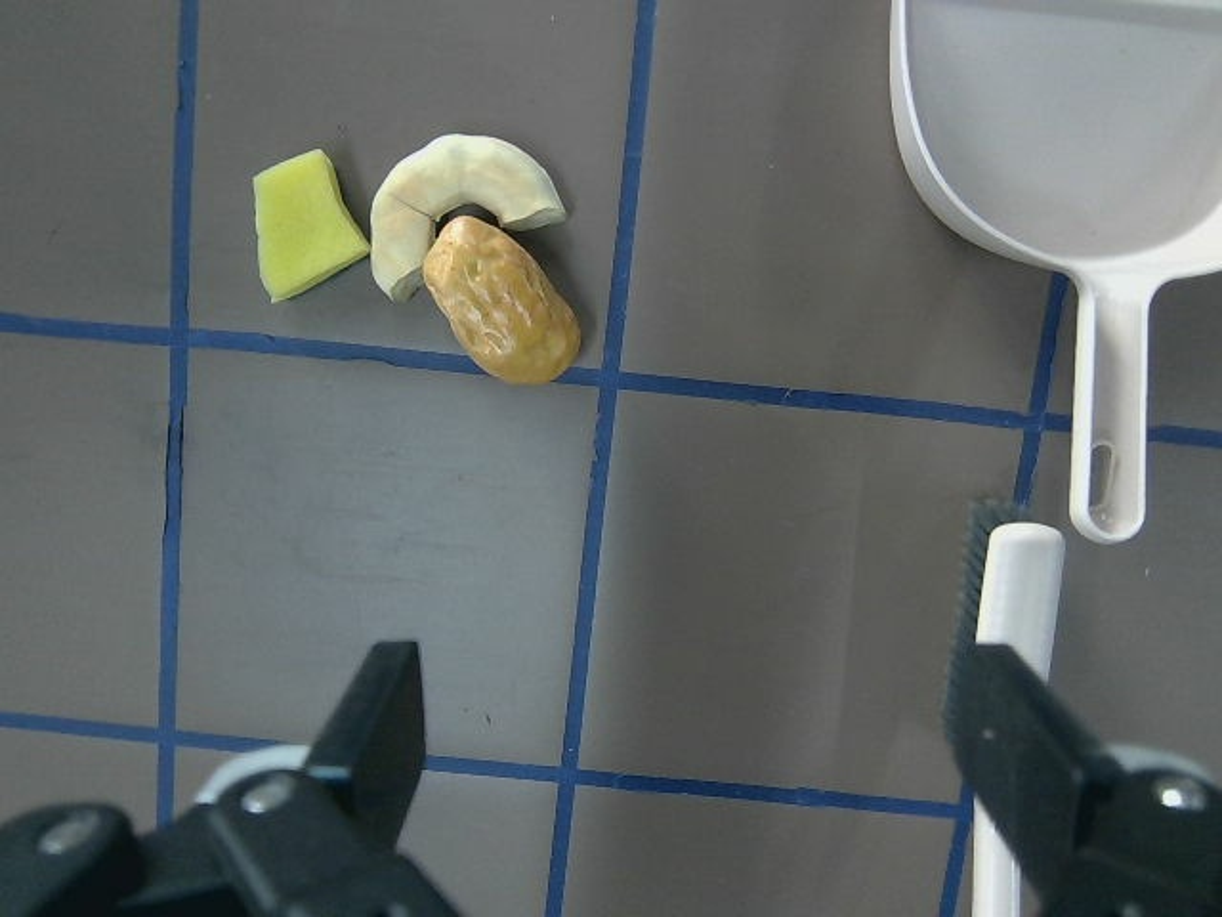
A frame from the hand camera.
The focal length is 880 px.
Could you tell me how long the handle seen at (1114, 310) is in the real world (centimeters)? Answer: Somewhere around 12.6 centimeters.
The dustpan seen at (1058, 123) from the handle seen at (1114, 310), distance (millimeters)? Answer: 124 millimeters
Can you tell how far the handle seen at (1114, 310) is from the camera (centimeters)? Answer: About 41.7 centimeters.
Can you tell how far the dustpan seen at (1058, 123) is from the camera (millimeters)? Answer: Around 474 millimeters.
